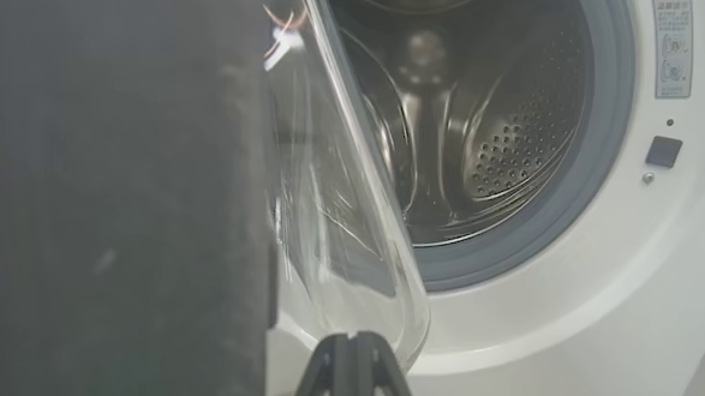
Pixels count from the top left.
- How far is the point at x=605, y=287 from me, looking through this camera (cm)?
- 49.6 cm.
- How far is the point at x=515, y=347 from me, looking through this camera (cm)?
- 52.2 cm.
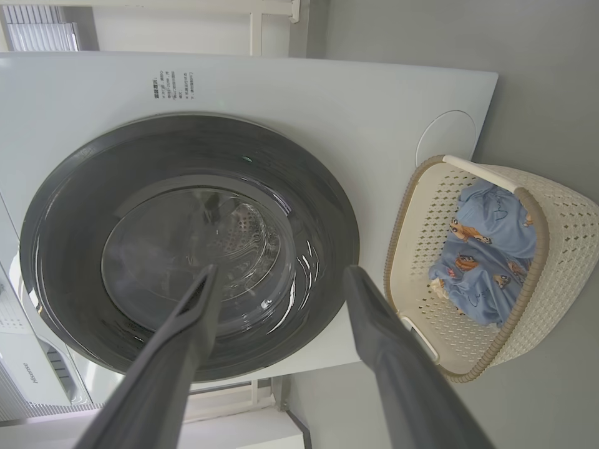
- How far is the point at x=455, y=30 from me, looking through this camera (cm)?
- 59.5 cm.
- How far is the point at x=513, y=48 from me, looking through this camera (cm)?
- 48.8 cm.
